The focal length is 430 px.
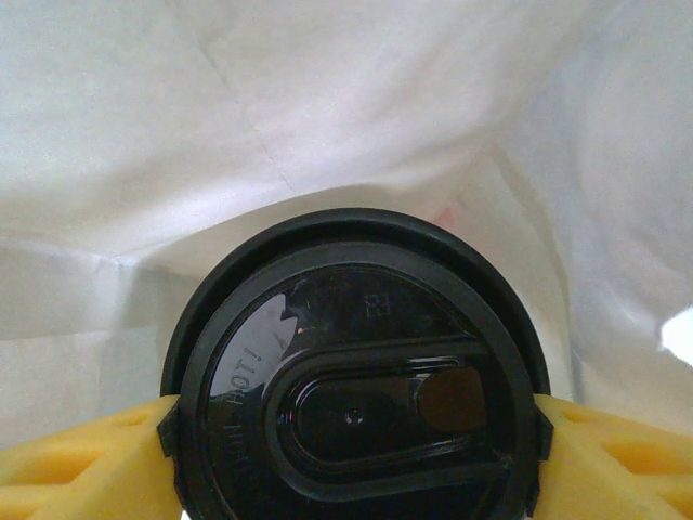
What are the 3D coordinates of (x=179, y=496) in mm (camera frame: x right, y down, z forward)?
(-33, 47, 84)

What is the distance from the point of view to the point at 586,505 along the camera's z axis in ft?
0.214

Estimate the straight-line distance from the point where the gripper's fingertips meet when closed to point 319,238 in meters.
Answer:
0.041

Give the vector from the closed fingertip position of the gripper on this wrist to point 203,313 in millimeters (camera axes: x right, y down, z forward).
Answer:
(-34, -23, 2)

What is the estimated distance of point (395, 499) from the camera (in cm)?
8.1

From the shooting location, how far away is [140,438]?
7.2 cm

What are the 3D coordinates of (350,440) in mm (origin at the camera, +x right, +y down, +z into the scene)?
(1, 36, 84)

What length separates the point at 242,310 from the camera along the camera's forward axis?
0.087m

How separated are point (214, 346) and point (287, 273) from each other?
0.021 m

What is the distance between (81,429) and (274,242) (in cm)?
5.1

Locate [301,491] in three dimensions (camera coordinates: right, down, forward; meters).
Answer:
(-0.009, 0.044, 0.080)

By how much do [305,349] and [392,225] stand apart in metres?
0.034

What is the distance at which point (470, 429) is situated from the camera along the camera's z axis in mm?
83

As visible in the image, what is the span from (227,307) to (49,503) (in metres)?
0.041

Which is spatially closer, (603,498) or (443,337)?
(603,498)

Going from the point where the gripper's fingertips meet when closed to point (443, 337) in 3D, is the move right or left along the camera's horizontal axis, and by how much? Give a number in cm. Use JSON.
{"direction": "right", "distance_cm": 1.8}

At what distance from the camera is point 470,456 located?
0.081 meters

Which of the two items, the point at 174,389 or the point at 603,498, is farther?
the point at 174,389

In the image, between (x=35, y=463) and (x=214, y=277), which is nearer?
(x=35, y=463)

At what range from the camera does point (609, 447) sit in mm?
68

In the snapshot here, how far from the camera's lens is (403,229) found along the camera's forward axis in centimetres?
9.7

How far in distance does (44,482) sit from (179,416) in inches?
0.95

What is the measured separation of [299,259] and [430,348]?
3.2 cm

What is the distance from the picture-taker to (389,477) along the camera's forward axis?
81mm
